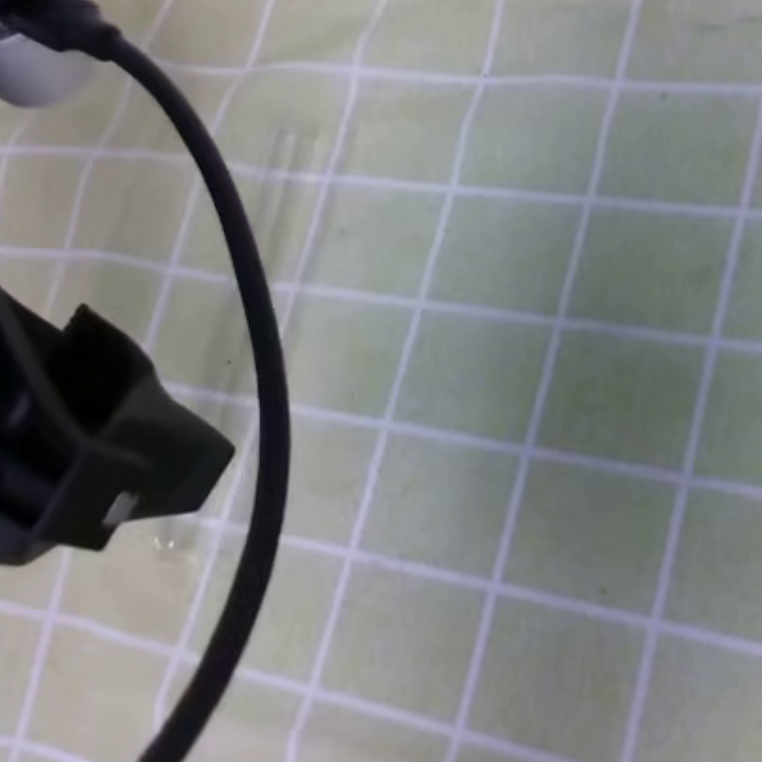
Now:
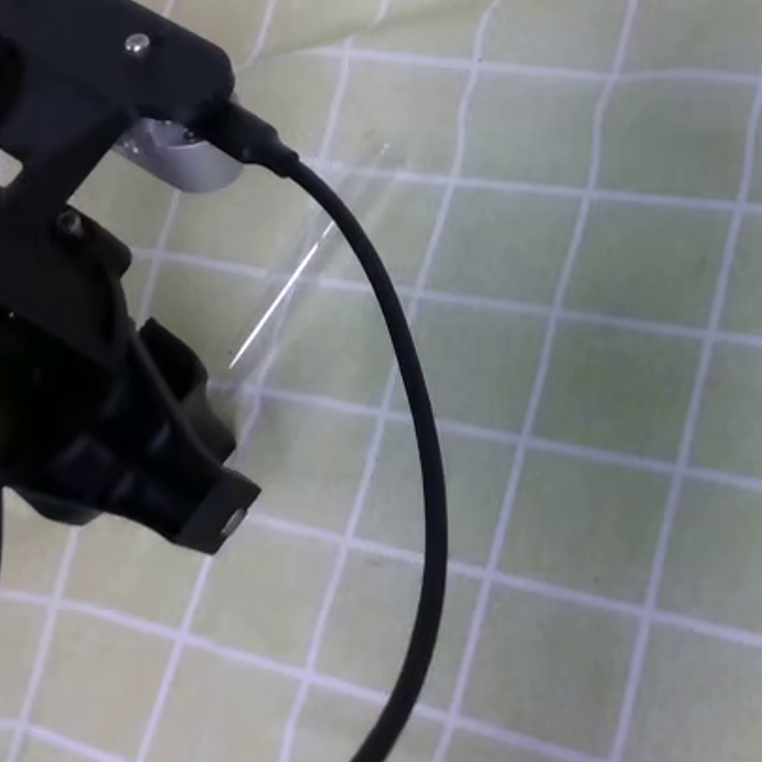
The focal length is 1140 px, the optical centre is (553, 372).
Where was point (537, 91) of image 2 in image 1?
[536, 96]
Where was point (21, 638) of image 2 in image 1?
[21, 654]
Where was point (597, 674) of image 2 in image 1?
[604, 686]
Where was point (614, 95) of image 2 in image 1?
[614, 100]
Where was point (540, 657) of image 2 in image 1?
[547, 669]
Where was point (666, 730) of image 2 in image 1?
[675, 742]
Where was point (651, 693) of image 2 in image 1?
[659, 704]
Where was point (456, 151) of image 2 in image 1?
[455, 158]
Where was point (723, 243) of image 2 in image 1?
[726, 249]
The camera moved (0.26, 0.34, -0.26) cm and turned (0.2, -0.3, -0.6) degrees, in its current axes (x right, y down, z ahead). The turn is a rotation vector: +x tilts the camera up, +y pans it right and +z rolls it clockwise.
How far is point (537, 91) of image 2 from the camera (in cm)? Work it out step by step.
Same point in image 1: (536, 96)
Lens distortion: small
Corrected for the turn = (536, 96) rotated by (-0.2, 0.3, 0.6) degrees = (545, 100)
Shift in y = 100 - 91 = 9 px, too small to triangulate
Estimated depth ≈ 36.2 cm
